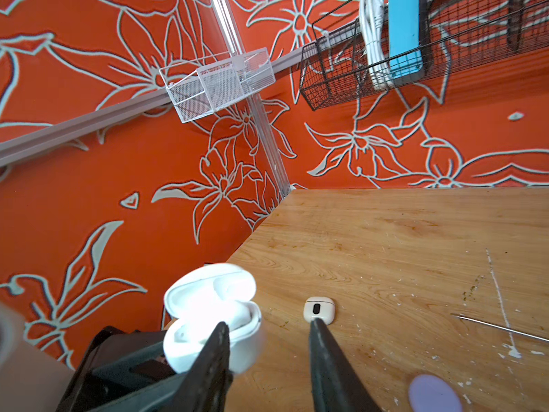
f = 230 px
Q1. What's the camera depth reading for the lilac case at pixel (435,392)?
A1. 27 centimetres

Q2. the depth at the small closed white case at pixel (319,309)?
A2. 40 centimetres

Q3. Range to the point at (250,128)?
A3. 79 centimetres

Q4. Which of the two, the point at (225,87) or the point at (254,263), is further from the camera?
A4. the point at (254,263)

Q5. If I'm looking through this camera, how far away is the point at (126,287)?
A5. 52 centimetres

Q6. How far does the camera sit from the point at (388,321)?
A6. 37 centimetres

